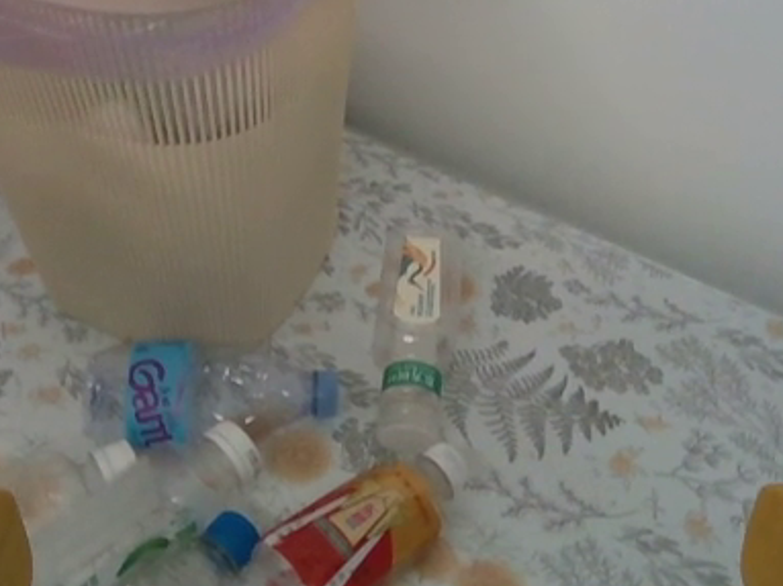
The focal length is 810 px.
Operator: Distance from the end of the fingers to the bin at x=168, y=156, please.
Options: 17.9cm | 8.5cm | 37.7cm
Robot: 37.7cm
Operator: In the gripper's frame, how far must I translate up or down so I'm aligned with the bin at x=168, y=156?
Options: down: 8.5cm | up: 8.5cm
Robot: down: 8.5cm
